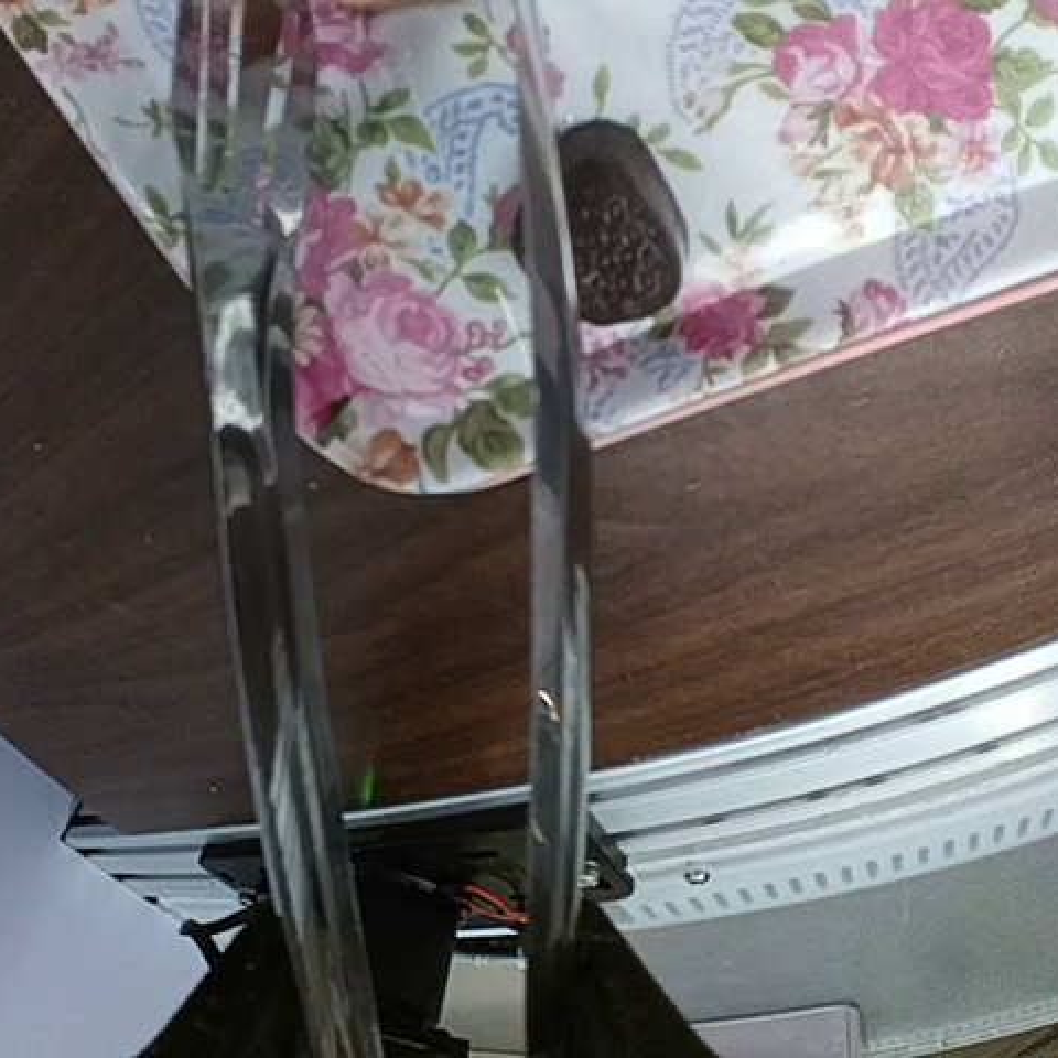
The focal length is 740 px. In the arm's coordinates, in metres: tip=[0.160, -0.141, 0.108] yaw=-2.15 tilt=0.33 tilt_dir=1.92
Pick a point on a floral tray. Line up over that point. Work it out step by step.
Floral tray: pixel (424, 353)
Where the gripper would land: (519, 502)
Offset right in the image: about -0.021 m
Offset up in the image: about 0.038 m
Image right, in the arm's axes = (cos(yaw), sin(yaw)) = (cos(-2.15), sin(-2.15)) = (-0.547, -0.837)
Image up, in the arm's axes = (-sin(yaw), cos(yaw)) = (0.837, -0.547)
Move = offset right * image right + offset up * image up = -0.021 * (-0.547, -0.837) + 0.038 * (0.837, -0.547) = (0.043, -0.003) m
New position = tip + move = (0.160, -0.141) + (0.043, -0.003) = (0.203, -0.144) m
Length of the move = sqrt(0.043^2 + (-0.003)^2) = 0.043 m
Lined up to begin with (within 0.02 m)? 0.043 >= 0.02, so no
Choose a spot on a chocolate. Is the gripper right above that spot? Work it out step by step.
Chocolate: pixel (613, 221)
Where the gripper would land: (519, 502)
Offset right in the image: about 0.012 m
Offset up in the image: about 0.073 m
Image right, in the arm's axes = (cos(yaw), sin(yaw)) = (cos(-2.15), sin(-2.15)) = (-0.547, -0.837)
Image up, in the arm's axes = (-sin(yaw), cos(yaw)) = (0.837, -0.547)
Move = offset right * image right + offset up * image up = 0.012 * (-0.547, -0.837) + 0.073 * (0.837, -0.547) = (0.055, -0.050) m
New position = tip + move = (0.160, -0.141) + (0.055, -0.050) = (0.215, -0.191) m
Length of the move = sqrt(0.055^2 + (-0.050)^2) = 0.074 m
Lined up (within 0.02 m)? 0.074 >= 0.02, so no
